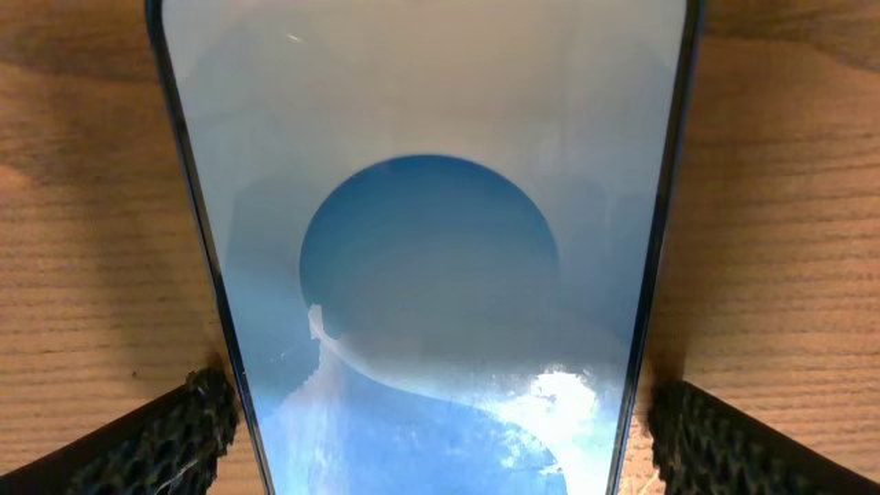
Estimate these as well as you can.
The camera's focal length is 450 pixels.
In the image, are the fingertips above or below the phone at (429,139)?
below
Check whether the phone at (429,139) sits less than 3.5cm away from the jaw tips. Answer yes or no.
no
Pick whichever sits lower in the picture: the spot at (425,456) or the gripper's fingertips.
the spot at (425,456)
